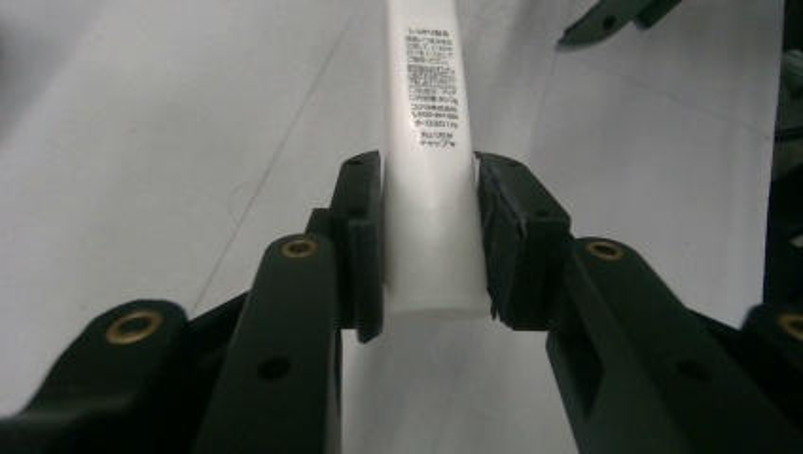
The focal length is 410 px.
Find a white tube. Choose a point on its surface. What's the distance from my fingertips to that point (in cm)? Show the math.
Where the fingertips would meet: pixel (419, 209), depth ≈ 10.8 cm
White tube: pixel (427, 142), depth ≈ 8.6 cm
Ahead = object depth - fingertip depth = 8.6 - 10.8 = -2.2 cm
Right of the fingertips ≈ 0.1 cm
Down from the fingertips ≈ -1.3 cm
Distance = √(ahead² + right² + down²) = √((-2.2)² + 0.1² + (-1.3)²) = 2.6 cm
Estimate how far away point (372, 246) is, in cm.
6.9
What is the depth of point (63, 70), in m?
0.158
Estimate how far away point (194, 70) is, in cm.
16.5
